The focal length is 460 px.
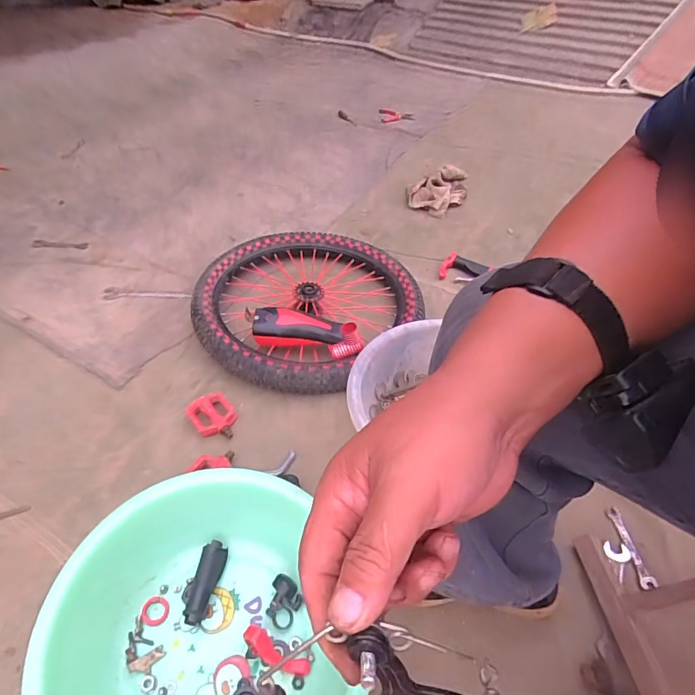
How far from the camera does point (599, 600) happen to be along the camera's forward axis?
62.4cm

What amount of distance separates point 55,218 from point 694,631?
157.7 cm

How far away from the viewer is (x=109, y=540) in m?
0.542

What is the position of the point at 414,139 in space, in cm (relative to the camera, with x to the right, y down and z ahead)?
(22.3, -71.5, 159.7)

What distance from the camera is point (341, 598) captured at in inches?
7.19

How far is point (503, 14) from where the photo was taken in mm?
1967

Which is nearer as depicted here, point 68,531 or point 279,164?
point 68,531

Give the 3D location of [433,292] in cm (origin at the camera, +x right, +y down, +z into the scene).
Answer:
(19.4, -12.7, 107.3)

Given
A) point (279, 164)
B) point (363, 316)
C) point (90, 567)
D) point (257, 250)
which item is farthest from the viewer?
point (279, 164)

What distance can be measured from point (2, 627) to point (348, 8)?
2.696m

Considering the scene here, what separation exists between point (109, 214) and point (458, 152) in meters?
1.106

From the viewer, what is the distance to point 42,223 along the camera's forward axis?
1225 mm

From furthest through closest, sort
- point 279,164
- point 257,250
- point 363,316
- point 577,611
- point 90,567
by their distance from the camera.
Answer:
point 279,164 > point 257,250 > point 363,316 > point 577,611 > point 90,567

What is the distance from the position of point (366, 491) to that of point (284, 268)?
0.958 metres

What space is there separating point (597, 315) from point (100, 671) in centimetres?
62.4

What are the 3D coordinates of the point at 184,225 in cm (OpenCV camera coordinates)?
(-44.7, -33.3, 121.6)

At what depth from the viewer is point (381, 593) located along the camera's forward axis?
181 millimetres

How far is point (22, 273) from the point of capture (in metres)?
1.051

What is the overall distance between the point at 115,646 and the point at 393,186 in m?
1.283

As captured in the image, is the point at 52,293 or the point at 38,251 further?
the point at 38,251

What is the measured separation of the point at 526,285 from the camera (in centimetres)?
25.2

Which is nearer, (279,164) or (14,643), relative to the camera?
(14,643)

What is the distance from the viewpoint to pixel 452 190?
1.341 meters
